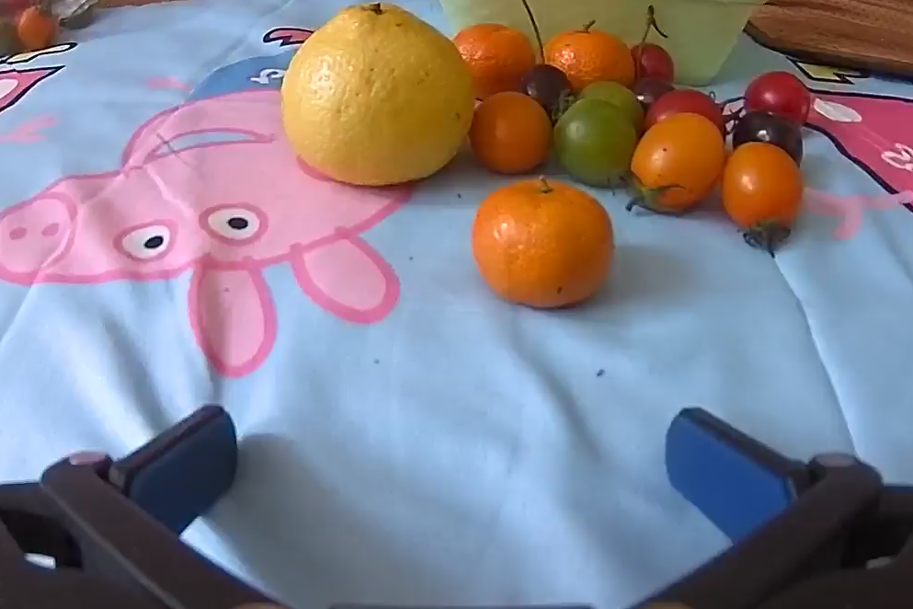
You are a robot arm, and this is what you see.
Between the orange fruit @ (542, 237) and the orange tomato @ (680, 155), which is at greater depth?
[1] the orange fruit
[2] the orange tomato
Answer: 2
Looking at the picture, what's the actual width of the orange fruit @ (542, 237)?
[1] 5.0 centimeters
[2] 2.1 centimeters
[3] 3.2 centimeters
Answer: 3
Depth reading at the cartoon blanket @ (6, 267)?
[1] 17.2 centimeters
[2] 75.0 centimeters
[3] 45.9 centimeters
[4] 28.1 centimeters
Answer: 1
